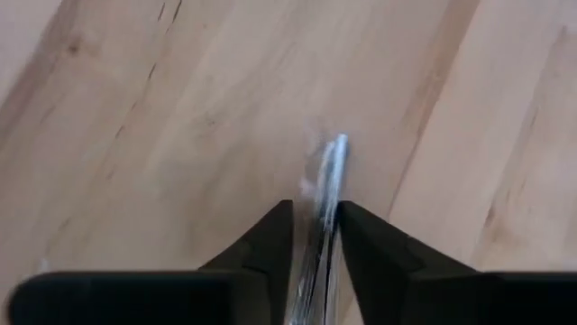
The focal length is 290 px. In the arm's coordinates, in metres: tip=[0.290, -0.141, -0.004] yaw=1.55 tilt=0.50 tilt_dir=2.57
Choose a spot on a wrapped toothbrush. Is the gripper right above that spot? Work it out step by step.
Wrapped toothbrush: pixel (326, 195)
Where the gripper would land: (317, 215)
Offset right in the picture ~ 0.004 m
Offset up in the picture ~ 0.007 m
Picture right, in the arm's axes = (cos(yaw), sin(yaw)) = (cos(1.55), sin(1.55)) = (0.021, 1.000)
Picture up, in the arm's axes = (-sin(yaw), cos(yaw)) = (-1.000, 0.021)
Move = offset right * picture right + offset up * picture up = 0.004 * (0.021, 1.000) + 0.007 * (-1.000, 0.021) = (-0.007, 0.004) m
New position = tip + move = (0.290, -0.141) + (-0.007, 0.004) = (0.283, -0.137) m
Distance to move = sqrt((-0.007)**2 + 0.004**2) = 0.008 m
Lined up (within 0.02 m)? 0.008 < 0.02, so yes
